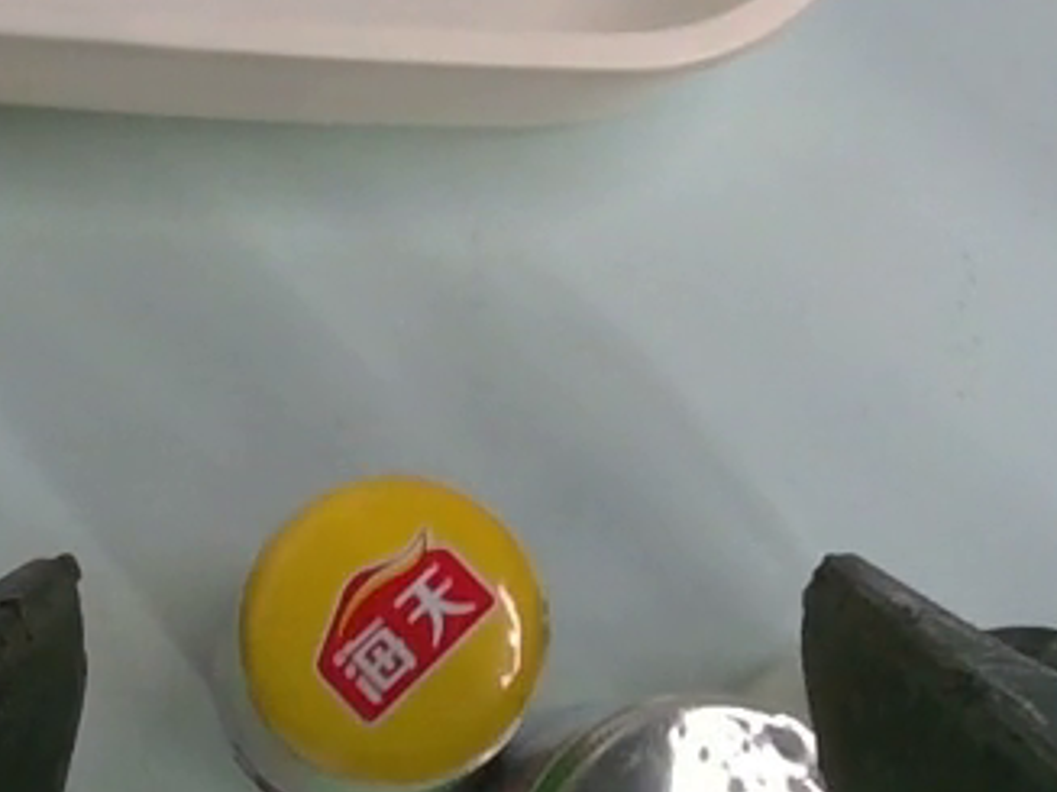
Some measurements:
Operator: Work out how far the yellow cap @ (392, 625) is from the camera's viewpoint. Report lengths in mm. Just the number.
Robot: 145
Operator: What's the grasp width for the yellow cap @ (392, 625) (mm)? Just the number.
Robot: 32
